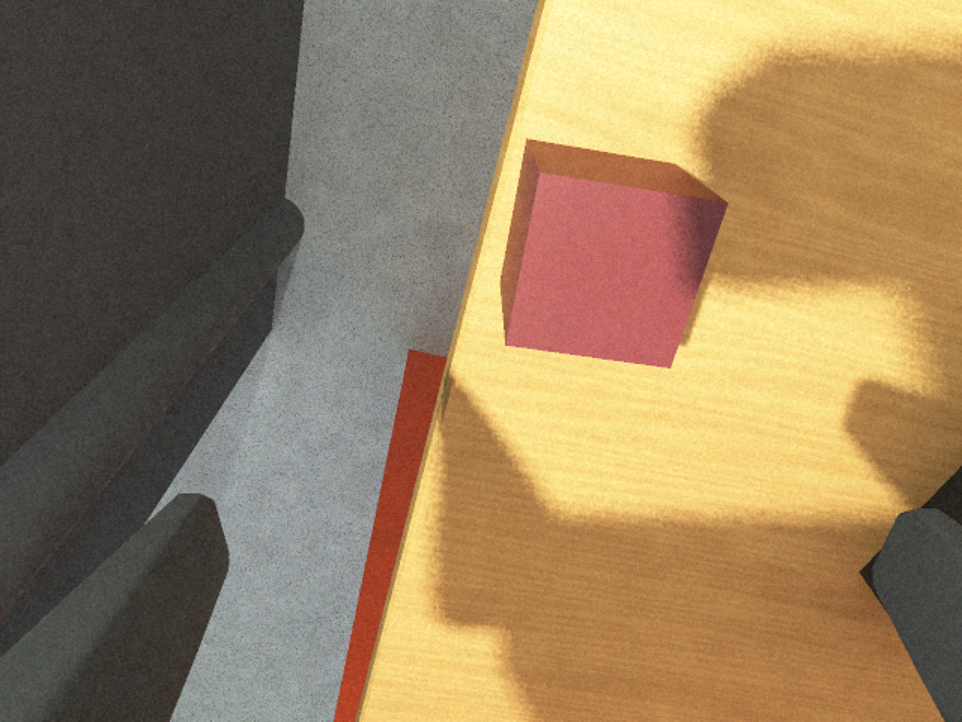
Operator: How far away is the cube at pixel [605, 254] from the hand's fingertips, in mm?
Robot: approx 82 millimeters
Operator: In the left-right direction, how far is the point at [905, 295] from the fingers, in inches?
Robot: Just about 5.2 inches right.
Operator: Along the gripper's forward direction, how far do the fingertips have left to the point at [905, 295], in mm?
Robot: It's 126 millimeters.
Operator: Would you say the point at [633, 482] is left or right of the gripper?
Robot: For the point at [633, 482], it's right.
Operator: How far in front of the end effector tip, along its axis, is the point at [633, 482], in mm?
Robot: That'd be 120 millimeters.
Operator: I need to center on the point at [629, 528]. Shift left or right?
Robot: Right, no doubt.
